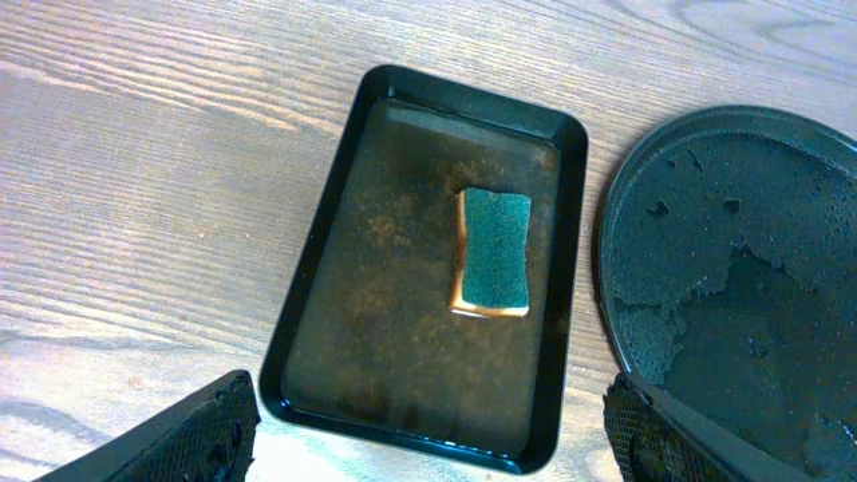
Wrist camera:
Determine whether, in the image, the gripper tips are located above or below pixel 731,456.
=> Above.
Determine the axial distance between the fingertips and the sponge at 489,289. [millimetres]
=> ~189 millimetres.
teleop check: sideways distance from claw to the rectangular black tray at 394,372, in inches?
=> 1.0 inches to the left.
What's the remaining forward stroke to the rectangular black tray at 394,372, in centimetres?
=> ~16.1 centimetres.
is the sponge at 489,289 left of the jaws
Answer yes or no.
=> No.
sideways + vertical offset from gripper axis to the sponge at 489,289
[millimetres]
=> 40 millimetres to the right, then 92 millimetres down.
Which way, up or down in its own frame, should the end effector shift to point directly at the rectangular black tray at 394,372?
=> Down.
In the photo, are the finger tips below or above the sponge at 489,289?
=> Below.
